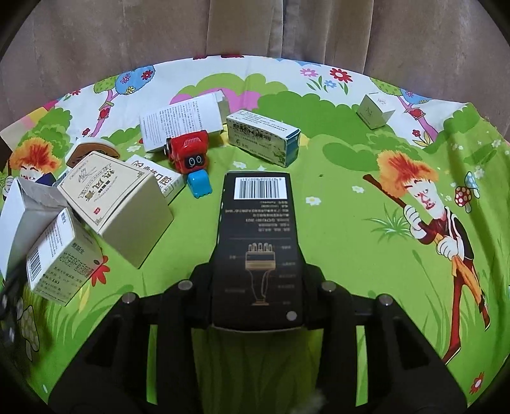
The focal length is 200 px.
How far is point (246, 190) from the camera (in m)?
0.105
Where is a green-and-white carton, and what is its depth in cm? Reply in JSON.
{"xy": [264, 136], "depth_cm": 16.7}
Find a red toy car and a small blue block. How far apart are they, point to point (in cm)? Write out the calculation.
Red toy car: pixel (188, 153), depth ~ 14.7 cm
Small blue block: pixel (199, 184), depth ~ 15.5 cm
Difference across the image ~ 2.6 cm
Depth difference = 15.5 - 14.7 = 0.8 cm
Total distance = sqrt(difference across the image**2 + depth difference**2) = sqrt(2.6**2 + 0.8**2) = 2.7 cm
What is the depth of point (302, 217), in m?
0.146
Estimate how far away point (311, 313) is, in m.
0.066
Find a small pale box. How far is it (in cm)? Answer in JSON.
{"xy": [375, 111], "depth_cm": 22.6}
